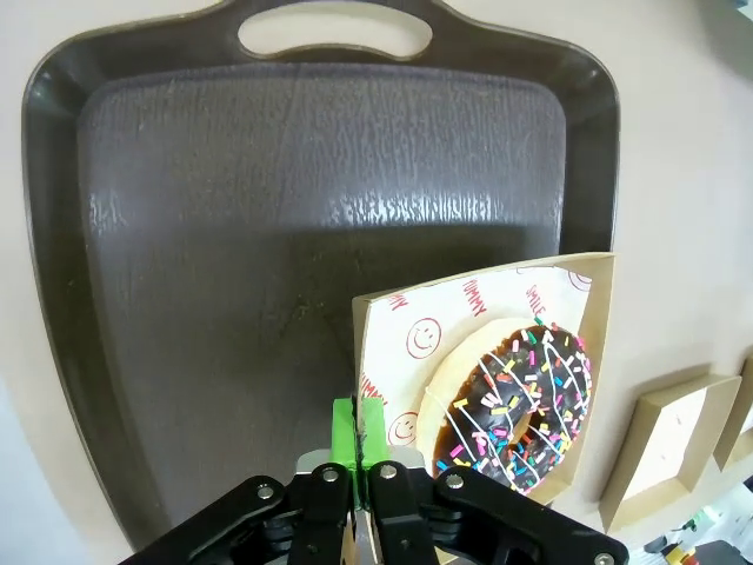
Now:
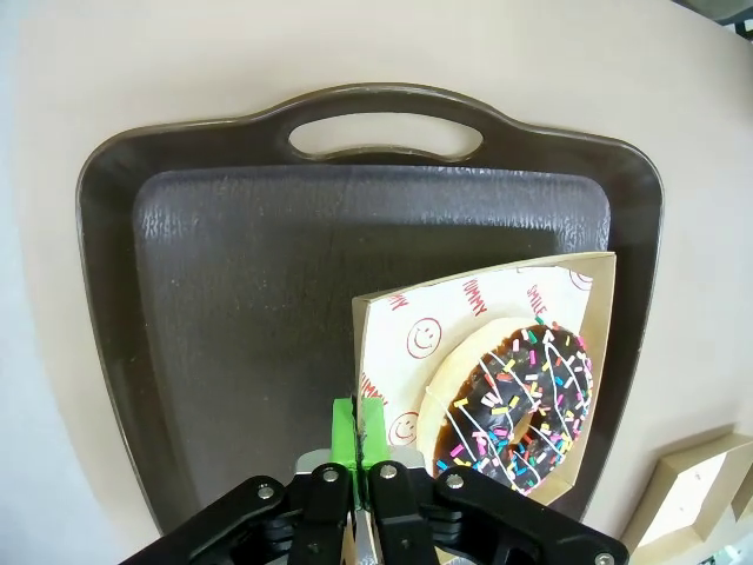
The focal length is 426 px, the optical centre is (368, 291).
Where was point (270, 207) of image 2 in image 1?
[216, 108]
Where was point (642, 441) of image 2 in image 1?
[619, 376]
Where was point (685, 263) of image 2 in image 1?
[647, 181]
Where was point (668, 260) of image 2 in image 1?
[630, 177]
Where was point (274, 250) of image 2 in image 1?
[219, 151]
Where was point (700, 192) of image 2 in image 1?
[656, 112]
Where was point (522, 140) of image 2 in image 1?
[472, 37]
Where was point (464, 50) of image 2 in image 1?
out of view
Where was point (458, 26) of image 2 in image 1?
out of view
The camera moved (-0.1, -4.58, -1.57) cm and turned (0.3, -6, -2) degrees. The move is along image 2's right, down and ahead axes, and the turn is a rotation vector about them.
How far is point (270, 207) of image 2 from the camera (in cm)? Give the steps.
Match in image 1: (216, 108)
Lens distortion: too large to triangulate
Depth by eye ≈ 19.9 cm
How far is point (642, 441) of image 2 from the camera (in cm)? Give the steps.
Match in image 1: (619, 376)
Lens distortion: too large to triangulate
Depth by eye ≈ 27.3 cm
